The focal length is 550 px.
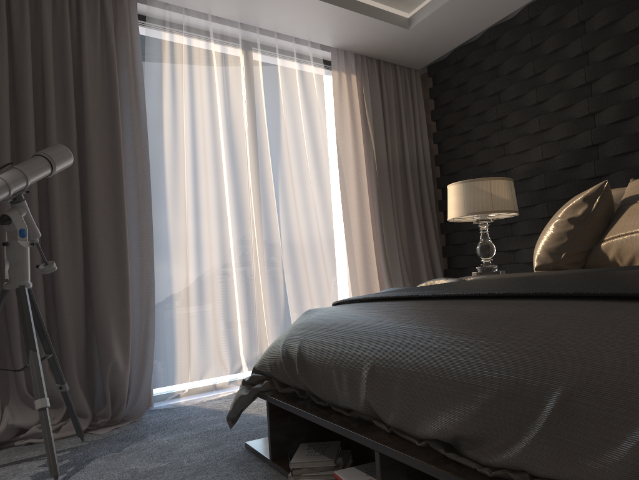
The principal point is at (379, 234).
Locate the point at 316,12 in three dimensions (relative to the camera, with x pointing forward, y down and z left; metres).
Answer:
(3.75, -1.52, 0.43)

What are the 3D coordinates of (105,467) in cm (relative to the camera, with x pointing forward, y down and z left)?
(219, 93, 109)

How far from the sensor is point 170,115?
347cm

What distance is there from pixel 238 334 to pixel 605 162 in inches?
100

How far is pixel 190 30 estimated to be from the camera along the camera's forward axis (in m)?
3.60

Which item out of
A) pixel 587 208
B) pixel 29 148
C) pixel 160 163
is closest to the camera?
pixel 587 208

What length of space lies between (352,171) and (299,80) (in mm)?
797

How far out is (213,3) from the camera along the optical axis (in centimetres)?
353

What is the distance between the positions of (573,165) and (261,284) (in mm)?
2229

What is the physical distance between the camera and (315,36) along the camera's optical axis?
13.5 feet

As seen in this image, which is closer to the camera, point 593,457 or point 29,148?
point 593,457

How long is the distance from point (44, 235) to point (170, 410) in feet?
3.87

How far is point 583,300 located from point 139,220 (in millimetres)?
2699

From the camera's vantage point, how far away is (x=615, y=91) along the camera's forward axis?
3.31 metres

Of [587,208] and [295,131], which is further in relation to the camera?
[295,131]

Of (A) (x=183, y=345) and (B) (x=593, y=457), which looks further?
(A) (x=183, y=345)

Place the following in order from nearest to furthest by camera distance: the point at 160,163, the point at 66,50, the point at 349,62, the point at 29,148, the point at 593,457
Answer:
the point at 593,457, the point at 29,148, the point at 66,50, the point at 160,163, the point at 349,62

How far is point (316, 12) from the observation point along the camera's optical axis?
376cm

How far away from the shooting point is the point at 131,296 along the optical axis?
3.14m

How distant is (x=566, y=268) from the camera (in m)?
2.26

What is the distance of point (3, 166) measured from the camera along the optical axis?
2.26 metres

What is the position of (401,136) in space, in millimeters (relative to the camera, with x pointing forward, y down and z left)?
(4765, -849, -189)

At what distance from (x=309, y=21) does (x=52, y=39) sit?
1.61 m
